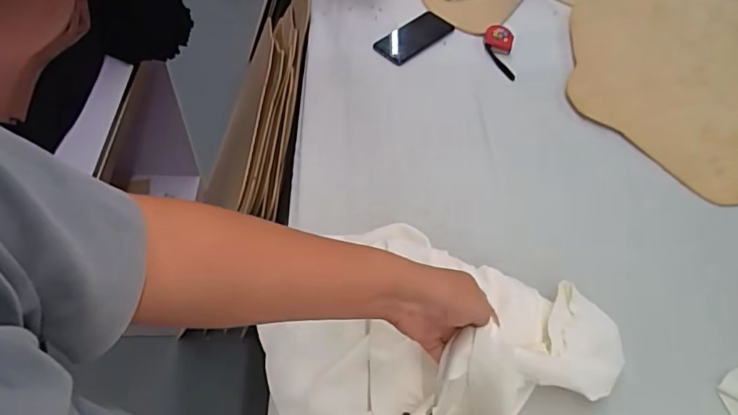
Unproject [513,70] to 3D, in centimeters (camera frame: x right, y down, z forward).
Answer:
(25.9, -24.6, 90.1)

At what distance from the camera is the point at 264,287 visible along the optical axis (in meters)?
0.403

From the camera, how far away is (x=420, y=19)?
967 millimetres

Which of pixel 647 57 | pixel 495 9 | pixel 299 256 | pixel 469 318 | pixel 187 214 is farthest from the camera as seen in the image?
pixel 495 9

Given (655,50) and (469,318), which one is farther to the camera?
(655,50)

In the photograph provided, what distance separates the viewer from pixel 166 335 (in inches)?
53.59

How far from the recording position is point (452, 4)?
996 millimetres

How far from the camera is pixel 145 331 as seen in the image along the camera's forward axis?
4.489ft

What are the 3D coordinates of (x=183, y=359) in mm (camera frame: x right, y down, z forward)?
(-488, 400, 1320)

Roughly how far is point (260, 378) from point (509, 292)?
2.856 feet

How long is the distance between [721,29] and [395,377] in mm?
922

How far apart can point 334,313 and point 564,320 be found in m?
0.311

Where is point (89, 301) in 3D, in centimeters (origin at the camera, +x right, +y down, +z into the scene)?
(-15.5, 5.2, 27.8)

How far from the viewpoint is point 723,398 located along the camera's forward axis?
598mm

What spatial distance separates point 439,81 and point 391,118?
0.119 metres

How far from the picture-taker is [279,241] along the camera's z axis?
0.409 meters

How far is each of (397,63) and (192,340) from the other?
36.52 inches

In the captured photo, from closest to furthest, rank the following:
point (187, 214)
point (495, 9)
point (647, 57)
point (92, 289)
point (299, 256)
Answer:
point (92, 289), point (187, 214), point (299, 256), point (647, 57), point (495, 9)

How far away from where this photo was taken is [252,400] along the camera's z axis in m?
1.274

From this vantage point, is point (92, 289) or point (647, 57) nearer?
point (92, 289)

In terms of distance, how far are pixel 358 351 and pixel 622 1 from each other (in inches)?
34.76

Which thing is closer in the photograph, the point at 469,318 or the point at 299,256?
the point at 299,256

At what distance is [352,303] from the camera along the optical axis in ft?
1.438
